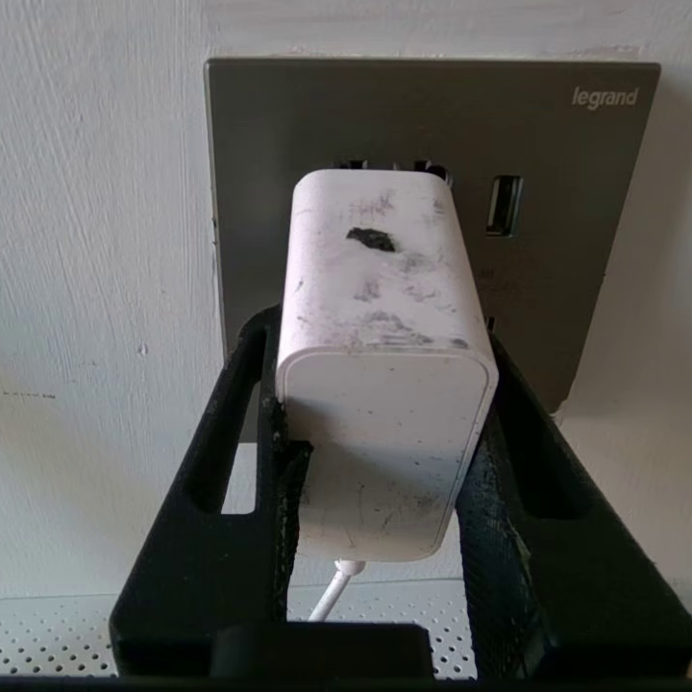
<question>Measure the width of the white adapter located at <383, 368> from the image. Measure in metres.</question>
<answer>approximately 0.030 m</answer>
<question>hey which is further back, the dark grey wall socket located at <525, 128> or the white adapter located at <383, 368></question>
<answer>the dark grey wall socket</answer>
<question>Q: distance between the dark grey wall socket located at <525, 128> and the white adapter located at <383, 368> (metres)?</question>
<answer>approximately 0.070 m</answer>
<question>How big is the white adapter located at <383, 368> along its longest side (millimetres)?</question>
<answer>approximately 73 mm</answer>
